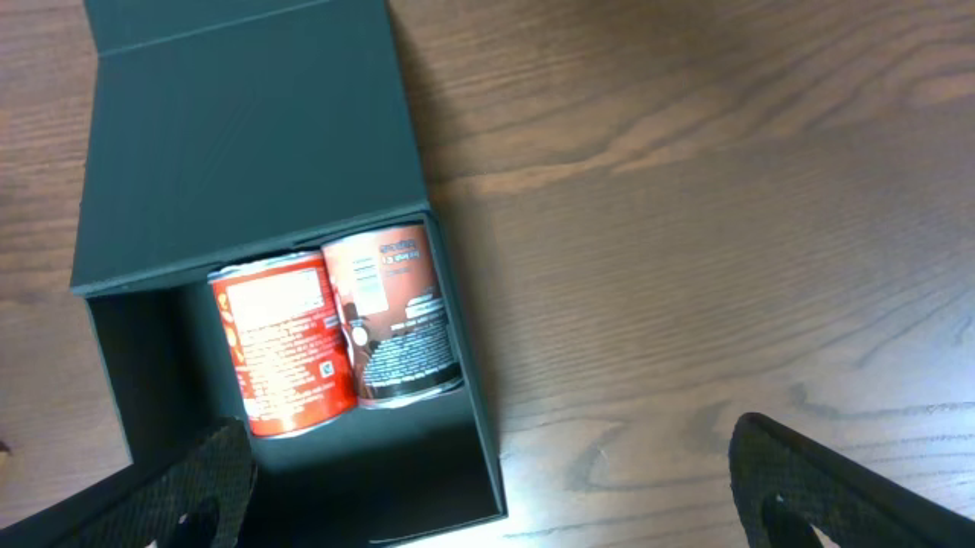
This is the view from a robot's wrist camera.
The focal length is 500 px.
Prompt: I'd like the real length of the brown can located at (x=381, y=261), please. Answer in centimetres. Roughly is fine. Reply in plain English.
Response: The overall length of the brown can located at (x=381, y=261) works out to 10 cm.

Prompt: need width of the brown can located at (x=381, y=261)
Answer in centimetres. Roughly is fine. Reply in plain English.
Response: Width-wise, the brown can located at (x=381, y=261) comes in at 6 cm.

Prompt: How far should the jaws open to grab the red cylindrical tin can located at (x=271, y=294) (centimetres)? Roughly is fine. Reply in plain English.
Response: The estimated width of the red cylindrical tin can located at (x=271, y=294) is 6 cm.

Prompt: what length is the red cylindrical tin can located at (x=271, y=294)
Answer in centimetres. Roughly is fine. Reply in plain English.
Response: Based on the photo, the length of the red cylindrical tin can located at (x=271, y=294) is estimated at 10 cm.

